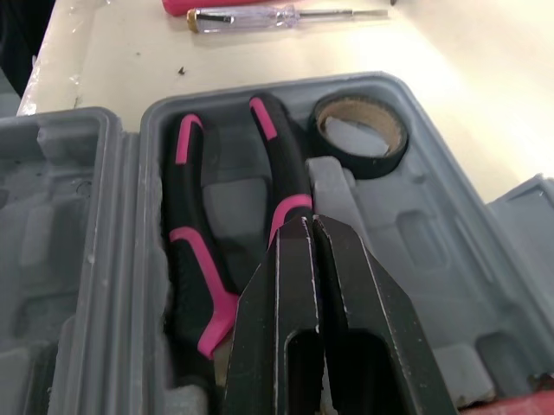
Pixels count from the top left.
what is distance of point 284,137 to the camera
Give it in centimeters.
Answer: about 13.3 cm
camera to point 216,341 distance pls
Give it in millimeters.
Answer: about 96 mm
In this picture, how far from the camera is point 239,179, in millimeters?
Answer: about 141 mm
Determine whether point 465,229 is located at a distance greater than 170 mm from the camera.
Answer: no
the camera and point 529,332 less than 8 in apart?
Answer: yes
